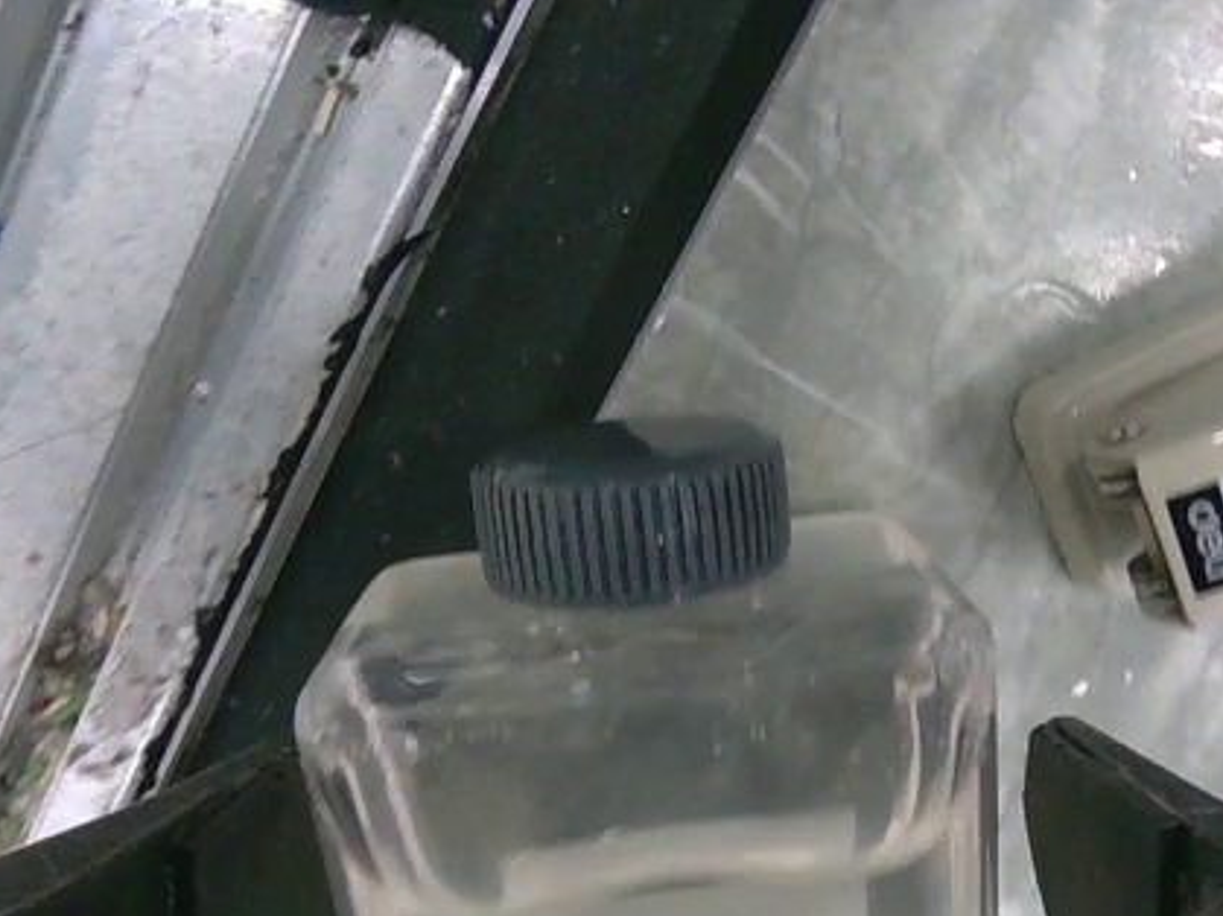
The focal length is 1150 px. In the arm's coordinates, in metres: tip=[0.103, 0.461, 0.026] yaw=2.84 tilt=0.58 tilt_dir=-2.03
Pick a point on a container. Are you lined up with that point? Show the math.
Container: pixel (652, 757)
Where the gripper would land: (719, 725)
Error right in the picture: about -0.009 m
Error up in the picture: about 0.011 m (measured parallel to the ground, though from here the point appears below the landing spot)
Picture right, in the arm's axes = (cos(yaw), sin(yaw)) = (cos(2.84), sin(2.84)) = (-0.955, 0.297)
Picture up, in the arm's axes = (-sin(yaw), cos(yaw)) = (-0.297, -0.955)
Move = error right * picture right + error up * picture up = -0.009 * (-0.955, 0.297) + 0.011 * (-0.297, -0.955) = (0.005, -0.013) m
Target = tip + move = (0.103, 0.461) + (0.005, -0.013) = (0.108, 0.448) m
Length of the move = sqrt(0.005^2 + (-0.013)^2) = 0.014 m
Lined up (within 0.02 m)? 0.014 < 0.02, so yes
